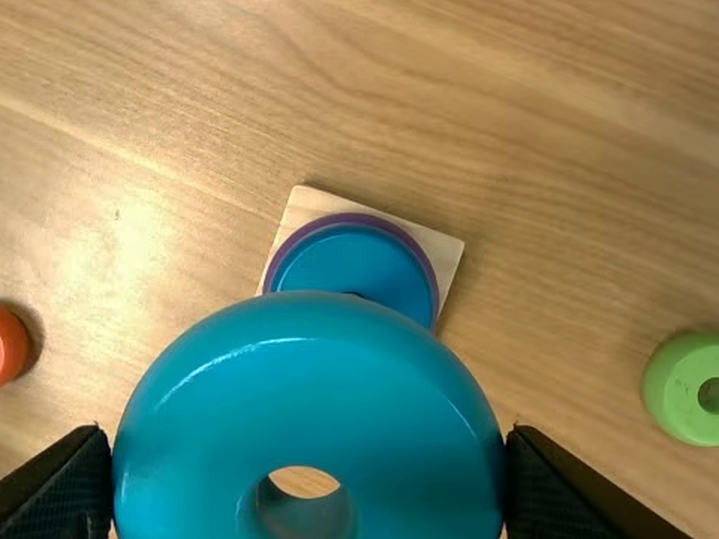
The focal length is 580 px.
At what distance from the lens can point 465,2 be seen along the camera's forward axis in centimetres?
27.6

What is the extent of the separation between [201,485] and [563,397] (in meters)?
0.252

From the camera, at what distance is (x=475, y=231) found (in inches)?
11.42

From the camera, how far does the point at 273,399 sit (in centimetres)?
8.3

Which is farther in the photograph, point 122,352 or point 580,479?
point 122,352

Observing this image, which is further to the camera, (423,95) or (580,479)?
(423,95)

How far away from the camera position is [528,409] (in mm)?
303

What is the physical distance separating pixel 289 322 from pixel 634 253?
0.833 ft

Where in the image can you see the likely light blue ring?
(414, 431)

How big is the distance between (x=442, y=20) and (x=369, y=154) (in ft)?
0.238

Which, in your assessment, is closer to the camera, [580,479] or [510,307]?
[580,479]

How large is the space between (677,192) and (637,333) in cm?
7.1

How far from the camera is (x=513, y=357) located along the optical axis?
29.9 cm

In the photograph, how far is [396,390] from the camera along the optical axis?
0.278ft

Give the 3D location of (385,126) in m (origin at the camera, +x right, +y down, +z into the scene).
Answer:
(0.012, -0.070, 0.282)

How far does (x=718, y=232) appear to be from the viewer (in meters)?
0.294

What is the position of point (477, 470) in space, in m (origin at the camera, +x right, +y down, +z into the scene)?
(0.017, 0.030, 0.088)

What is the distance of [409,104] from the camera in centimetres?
28.1
